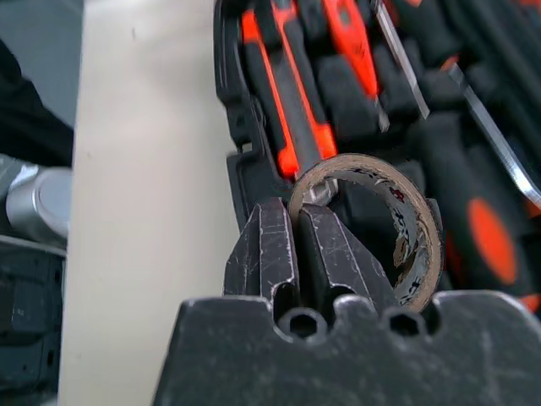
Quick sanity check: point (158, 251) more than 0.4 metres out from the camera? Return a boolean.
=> False
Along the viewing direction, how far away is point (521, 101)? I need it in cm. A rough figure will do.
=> 13
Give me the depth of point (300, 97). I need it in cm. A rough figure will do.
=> 16
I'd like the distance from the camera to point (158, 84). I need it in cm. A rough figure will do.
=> 22
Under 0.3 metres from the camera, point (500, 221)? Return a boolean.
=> True
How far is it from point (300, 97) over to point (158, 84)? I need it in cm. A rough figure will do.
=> 11
